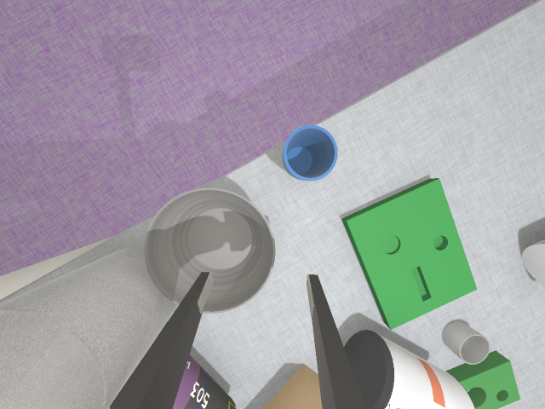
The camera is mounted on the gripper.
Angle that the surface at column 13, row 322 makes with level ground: 90°
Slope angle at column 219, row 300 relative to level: 70°
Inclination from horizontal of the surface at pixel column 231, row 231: 0°
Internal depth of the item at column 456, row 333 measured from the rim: 0.021 meters
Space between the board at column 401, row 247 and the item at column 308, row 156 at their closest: 0.062 meters
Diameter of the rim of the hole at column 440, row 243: 0.017 meters
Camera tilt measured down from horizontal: 83°
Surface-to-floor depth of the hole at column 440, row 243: 0.007 meters
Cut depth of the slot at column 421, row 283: 0.007 meters
